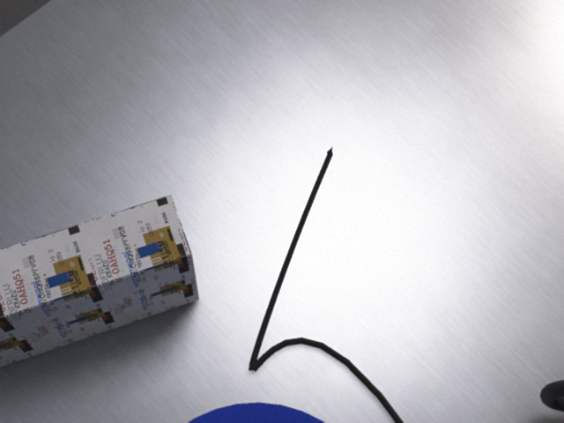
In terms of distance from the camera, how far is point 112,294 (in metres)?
0.579

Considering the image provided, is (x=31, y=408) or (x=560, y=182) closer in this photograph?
(x=31, y=408)

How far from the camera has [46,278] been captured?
21.90 inches

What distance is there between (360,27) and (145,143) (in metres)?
0.185

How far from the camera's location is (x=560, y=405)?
23.89 inches

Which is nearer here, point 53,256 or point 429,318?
point 53,256

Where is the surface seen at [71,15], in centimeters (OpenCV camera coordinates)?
(-15.7, -14.7, 72.9)

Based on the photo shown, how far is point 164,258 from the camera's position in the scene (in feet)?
1.848

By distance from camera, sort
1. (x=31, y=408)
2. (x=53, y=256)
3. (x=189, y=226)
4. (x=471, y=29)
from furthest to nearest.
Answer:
(x=471, y=29) → (x=189, y=226) → (x=31, y=408) → (x=53, y=256)

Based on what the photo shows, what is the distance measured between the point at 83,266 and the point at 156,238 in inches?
1.76

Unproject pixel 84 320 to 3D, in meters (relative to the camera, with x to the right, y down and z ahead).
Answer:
(-0.123, 0.068, 0.605)

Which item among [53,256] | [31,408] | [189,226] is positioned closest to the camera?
[53,256]

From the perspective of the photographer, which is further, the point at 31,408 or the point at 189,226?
the point at 189,226

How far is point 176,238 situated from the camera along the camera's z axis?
1.863ft

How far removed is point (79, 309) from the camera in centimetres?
58.3

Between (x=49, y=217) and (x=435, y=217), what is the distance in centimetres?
26.8

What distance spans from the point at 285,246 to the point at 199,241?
59mm

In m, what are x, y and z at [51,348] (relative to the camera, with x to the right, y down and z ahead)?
(-0.151, 0.090, 0.636)

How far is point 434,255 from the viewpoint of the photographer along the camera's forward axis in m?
0.672

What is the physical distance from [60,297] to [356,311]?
20.5 centimetres

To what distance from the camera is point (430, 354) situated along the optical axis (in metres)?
0.647

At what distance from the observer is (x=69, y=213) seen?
0.673m

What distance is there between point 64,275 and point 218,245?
13.9cm
